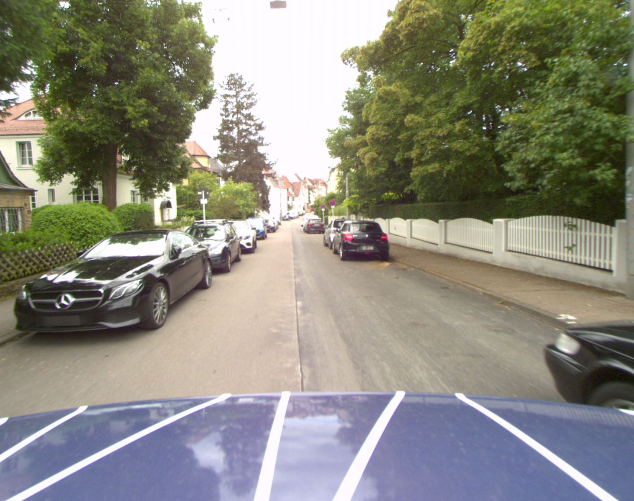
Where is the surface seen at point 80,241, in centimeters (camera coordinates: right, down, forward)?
(-747, -29, 1001)

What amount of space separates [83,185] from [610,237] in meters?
21.6

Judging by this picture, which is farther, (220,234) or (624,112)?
(220,234)

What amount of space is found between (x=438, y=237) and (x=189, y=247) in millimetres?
9988

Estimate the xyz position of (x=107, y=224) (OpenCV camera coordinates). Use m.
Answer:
(-7.27, -0.90, 11.01)

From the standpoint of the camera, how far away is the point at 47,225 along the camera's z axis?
9.65 m

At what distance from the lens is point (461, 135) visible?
9.18m

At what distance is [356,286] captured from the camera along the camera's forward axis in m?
8.36

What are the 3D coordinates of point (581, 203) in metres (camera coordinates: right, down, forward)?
(4.67, -0.87, 6.48)

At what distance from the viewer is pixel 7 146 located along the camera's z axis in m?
19.9

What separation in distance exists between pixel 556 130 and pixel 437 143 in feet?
12.1

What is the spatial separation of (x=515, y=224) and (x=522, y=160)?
2896 millimetres

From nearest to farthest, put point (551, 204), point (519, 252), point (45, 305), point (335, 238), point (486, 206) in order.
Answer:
1. point (45, 305)
2. point (551, 204)
3. point (519, 252)
4. point (486, 206)
5. point (335, 238)

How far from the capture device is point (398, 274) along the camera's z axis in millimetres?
10550

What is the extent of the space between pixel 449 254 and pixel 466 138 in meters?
4.68

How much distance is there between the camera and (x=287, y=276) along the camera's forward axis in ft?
32.3

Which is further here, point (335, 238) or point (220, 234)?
point (335, 238)

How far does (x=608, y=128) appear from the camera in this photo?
5292 mm

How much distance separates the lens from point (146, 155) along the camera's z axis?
1901 centimetres

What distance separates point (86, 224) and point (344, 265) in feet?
28.4

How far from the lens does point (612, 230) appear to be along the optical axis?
6.93m

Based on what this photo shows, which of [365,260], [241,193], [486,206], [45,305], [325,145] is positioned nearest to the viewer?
[45,305]

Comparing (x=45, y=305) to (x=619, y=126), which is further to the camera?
(x=619, y=126)
